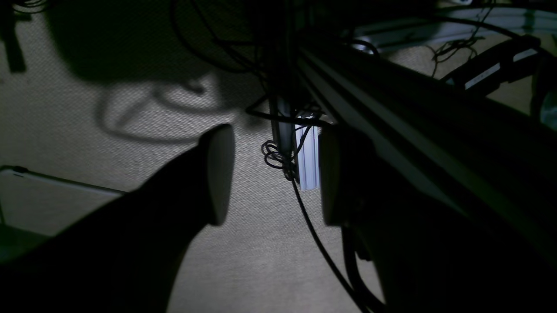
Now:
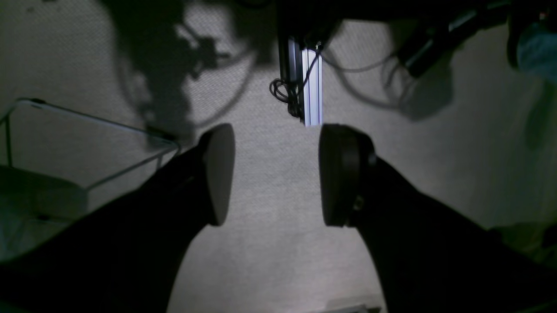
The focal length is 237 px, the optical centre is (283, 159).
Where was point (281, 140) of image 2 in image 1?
[275, 198]
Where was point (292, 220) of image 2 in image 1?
[290, 270]
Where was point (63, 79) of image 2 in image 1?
[42, 148]
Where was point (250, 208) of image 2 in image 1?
[245, 261]
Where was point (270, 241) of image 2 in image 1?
[268, 289]
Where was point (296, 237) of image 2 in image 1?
[294, 285]
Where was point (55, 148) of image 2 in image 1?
[41, 210]
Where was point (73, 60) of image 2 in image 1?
[50, 130]
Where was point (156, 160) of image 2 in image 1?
hidden
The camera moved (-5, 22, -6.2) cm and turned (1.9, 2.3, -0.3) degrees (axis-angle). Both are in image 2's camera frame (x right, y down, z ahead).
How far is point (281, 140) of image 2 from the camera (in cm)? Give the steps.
Match in image 1: (275, 198)
Lens distortion: small
Without the rotation = (275, 198) rotated by (-1.9, -2.3, 0.3) degrees = (265, 206)
Shift in y = 206 − 140 = 66 px
Pixels from centre = 206 − 159 = 47 px
Depth = (focal length × move down − pixels from centre × move ahead) ÷ shift = (237 × 22 − 47 × (-6.2)) ÷ 66 = (5214 − (-291.4)) ÷ 66 = 5505.4 ÷ 66 = 83.4 cm
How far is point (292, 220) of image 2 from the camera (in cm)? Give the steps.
Match in image 1: (290, 270)
Lens distortion: small
Without the rotation = (290, 270) rotated by (-1.9, -2.3, 0.3) degrees = (280, 280)
Shift in y = 280 − 220 = 60 px
Pixels from centre = 280 − 159 = 121 px
Depth = (focal length × move down − pixels from centre × move ahead) ÷ shift = (237 × 22 − 121 × (-6.2)) ÷ 60 = (5214 − (-750.2)) ÷ 60 = 5964.2 ÷ 60 = 99.4 cm
